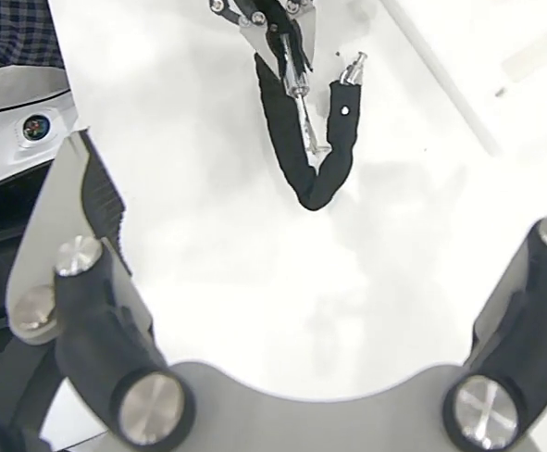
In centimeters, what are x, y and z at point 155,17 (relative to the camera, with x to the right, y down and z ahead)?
(-13.8, -22.9, 47.4)

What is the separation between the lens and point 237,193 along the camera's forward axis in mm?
469

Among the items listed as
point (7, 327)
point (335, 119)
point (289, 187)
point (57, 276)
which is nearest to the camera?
point (57, 276)

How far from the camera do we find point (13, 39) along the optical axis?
702mm

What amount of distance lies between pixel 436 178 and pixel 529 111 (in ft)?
0.358

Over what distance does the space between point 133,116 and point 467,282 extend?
1.264 ft

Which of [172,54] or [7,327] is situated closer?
[172,54]

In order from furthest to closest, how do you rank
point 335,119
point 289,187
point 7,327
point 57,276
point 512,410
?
point 7,327 → point 289,187 → point 335,119 → point 57,276 → point 512,410

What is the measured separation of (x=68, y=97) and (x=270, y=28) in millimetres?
592

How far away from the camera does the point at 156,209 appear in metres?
0.490

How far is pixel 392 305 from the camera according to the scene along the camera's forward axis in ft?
1.452

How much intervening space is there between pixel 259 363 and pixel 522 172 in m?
0.315

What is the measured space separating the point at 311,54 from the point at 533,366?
291 millimetres

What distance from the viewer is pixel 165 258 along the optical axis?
0.492 m

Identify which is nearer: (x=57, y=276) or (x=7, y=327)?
(x=57, y=276)

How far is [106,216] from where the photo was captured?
0.110 meters

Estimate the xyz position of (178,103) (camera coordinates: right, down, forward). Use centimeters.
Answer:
(-10.7, -12.9, 47.6)

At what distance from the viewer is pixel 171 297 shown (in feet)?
1.616

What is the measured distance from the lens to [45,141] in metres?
0.785

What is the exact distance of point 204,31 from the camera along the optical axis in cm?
46.3

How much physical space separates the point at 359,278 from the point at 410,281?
0.049 metres

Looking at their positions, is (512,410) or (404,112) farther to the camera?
(404,112)

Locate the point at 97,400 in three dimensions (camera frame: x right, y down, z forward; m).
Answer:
(-0.025, 0.025, 0.075)
